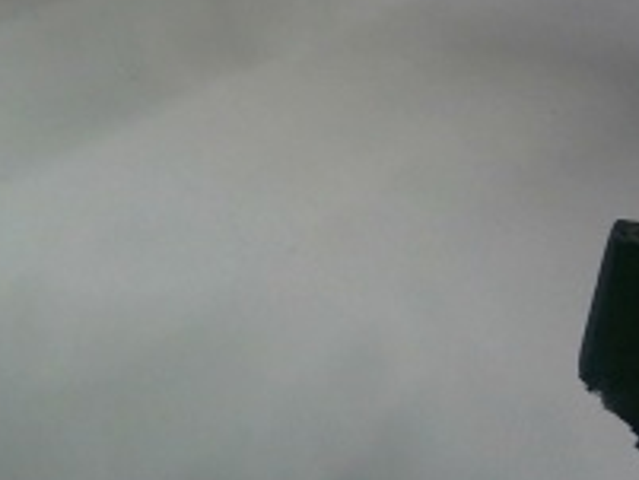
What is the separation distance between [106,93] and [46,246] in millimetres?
65

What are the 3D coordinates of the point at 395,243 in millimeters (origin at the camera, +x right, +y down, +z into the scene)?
(21, 1, 208)

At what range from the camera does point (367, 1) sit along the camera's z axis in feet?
0.96

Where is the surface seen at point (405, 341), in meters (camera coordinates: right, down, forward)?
(0.021, 0.026, 0.186)

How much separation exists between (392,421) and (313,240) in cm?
5.5

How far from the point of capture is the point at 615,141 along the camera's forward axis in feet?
0.90

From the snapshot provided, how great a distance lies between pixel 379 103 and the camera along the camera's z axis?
0.25 metres

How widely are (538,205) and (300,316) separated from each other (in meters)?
0.10

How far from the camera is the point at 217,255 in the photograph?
18.5cm

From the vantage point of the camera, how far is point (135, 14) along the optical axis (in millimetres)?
244

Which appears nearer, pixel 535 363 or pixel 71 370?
pixel 71 370

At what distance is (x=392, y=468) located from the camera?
0.531 ft

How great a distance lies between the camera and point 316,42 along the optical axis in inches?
10.39

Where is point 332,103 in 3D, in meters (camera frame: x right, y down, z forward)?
(0.004, -0.047, 0.242)

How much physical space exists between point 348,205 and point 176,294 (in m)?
0.06

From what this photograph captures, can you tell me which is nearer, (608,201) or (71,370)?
(71,370)

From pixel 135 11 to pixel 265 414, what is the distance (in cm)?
16.2

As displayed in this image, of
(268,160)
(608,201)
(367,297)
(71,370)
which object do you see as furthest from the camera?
(608,201)

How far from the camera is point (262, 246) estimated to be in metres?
0.19

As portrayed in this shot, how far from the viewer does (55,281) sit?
0.16 metres

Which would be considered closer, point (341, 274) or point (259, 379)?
point (259, 379)

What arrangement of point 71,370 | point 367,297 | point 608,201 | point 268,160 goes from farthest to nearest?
point 608,201 → point 268,160 → point 367,297 → point 71,370
